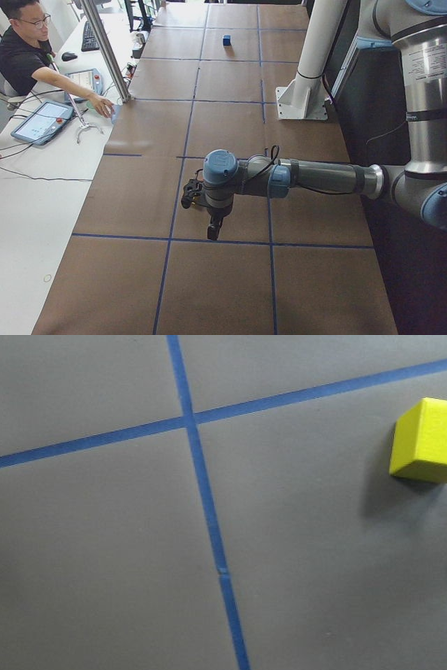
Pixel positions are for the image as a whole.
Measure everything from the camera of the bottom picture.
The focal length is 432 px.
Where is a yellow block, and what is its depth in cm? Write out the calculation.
Position in the image: (439, 439)
Opposite edges: (433, 481), (445, 400)
Span in the image = sqrt((445 - 433)**2 + (481 - 400)**2) = 82 px
Real span ~ 6.5 cm
Distance from the camera = focal length * real span / span in the image = 432 * 6.5 / 82 = 34.2 cm
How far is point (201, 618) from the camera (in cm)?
37.1
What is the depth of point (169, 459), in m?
0.374
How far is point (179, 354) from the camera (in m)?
0.375
